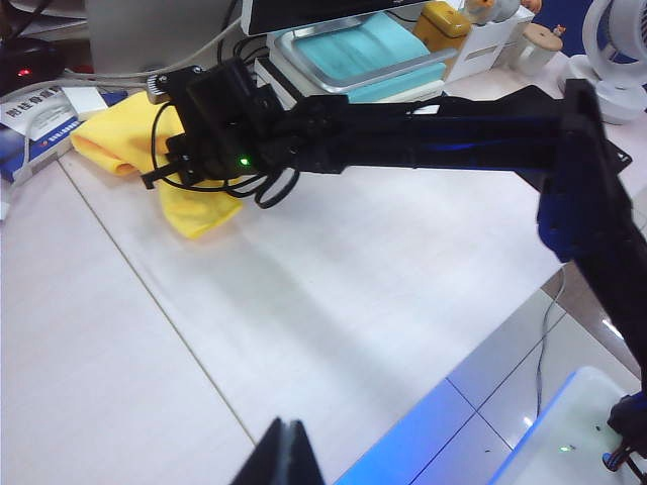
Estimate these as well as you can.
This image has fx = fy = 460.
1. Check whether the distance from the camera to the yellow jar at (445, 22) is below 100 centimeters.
Yes.
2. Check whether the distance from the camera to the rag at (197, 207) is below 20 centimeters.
No.
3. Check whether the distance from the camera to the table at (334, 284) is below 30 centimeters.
No.
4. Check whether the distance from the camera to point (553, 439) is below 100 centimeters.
Yes.
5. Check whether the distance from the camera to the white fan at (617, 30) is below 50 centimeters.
No.
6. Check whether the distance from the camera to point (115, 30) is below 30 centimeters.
No.
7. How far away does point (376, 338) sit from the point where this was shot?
About 54.2 centimeters.
